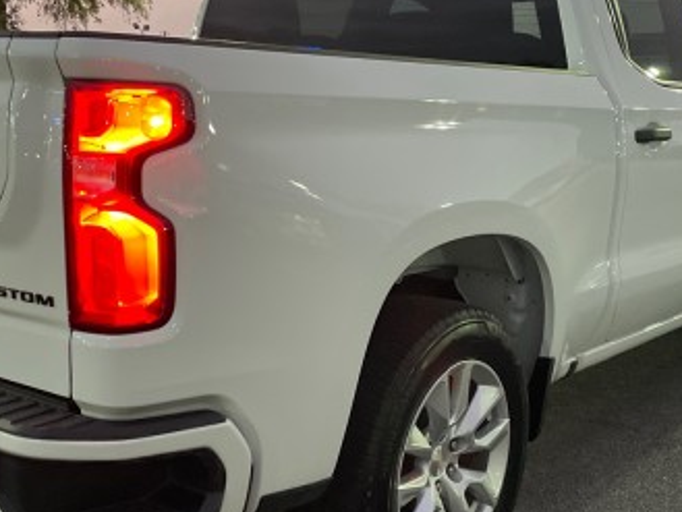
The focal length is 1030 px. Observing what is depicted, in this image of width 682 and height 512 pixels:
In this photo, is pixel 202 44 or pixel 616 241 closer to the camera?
pixel 202 44

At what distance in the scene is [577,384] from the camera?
490 centimetres

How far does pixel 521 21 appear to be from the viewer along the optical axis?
11.5 feet

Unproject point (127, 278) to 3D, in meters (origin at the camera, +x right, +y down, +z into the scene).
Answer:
(-0.40, 0.04, 1.90)

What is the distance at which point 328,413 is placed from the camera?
2.28 m

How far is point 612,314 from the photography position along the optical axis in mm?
3487

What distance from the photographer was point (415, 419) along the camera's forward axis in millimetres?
2569

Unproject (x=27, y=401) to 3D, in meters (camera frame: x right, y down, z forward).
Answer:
(-0.62, 0.29, 2.02)

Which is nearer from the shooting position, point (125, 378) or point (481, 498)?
point (125, 378)

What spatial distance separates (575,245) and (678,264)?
0.89 meters

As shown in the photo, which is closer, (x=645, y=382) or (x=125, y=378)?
(x=125, y=378)

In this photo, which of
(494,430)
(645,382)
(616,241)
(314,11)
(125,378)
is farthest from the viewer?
(645,382)

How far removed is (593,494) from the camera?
11.8ft

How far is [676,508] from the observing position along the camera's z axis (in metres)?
3.50

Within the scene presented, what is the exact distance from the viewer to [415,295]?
109 inches

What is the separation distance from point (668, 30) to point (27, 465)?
298cm

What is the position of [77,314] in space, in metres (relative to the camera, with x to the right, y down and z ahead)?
(-0.50, 0.11, 1.92)

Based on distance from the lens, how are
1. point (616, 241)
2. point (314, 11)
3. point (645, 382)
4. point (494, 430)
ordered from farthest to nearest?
point (645, 382) → point (314, 11) → point (616, 241) → point (494, 430)

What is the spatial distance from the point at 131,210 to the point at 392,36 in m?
2.15

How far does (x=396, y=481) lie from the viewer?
2.50 meters

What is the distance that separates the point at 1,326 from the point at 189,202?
49cm

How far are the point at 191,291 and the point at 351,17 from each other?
222cm

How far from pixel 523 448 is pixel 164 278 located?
4.72 feet
